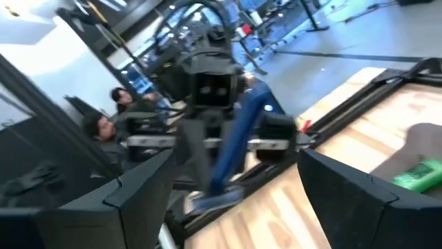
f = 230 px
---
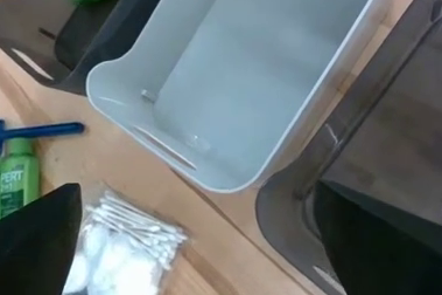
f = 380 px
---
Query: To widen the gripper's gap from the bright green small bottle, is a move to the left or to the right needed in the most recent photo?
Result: Right.
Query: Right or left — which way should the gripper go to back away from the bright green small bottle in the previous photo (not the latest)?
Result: Left.
